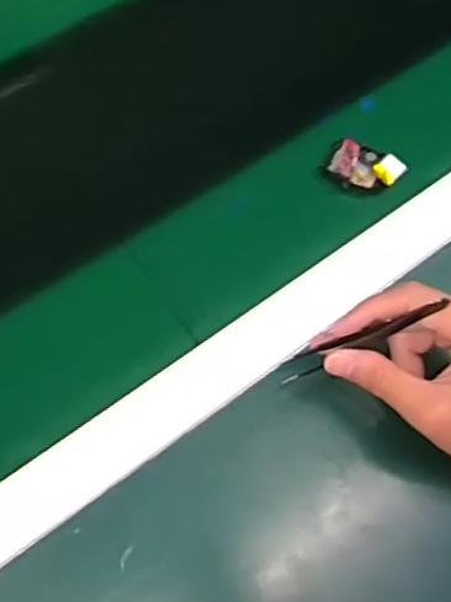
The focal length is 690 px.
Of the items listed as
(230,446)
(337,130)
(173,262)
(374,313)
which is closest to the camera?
(374,313)

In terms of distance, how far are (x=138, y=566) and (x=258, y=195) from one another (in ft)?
0.84

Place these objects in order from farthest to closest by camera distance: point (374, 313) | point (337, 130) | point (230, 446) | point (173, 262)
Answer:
point (337, 130), point (173, 262), point (230, 446), point (374, 313)

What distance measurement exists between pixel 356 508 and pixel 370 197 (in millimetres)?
220

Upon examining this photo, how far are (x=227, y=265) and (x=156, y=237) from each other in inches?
2.19

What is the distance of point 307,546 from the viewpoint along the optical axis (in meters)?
0.43

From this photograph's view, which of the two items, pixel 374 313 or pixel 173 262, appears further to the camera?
pixel 173 262

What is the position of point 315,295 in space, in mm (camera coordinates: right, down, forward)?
(69, -5, 542)

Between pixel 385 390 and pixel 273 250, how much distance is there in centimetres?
14.2

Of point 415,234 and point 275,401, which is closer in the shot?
point 275,401

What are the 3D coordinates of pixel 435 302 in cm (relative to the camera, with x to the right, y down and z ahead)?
(11.2, 0.0, 37.7)

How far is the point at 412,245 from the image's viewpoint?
20.58 inches

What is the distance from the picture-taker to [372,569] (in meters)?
0.42

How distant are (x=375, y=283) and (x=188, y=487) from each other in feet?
0.66

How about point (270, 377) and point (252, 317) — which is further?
point (252, 317)

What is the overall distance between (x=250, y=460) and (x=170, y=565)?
7.7 cm

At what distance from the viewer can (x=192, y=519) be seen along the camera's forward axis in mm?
429

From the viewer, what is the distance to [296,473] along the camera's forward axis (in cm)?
44.3

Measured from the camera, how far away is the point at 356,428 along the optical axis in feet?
1.46

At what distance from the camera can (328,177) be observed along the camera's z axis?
521 millimetres

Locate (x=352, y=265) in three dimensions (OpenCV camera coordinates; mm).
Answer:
(98, -28, 541)

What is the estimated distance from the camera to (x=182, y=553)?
0.42 metres

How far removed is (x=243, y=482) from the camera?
43.9cm
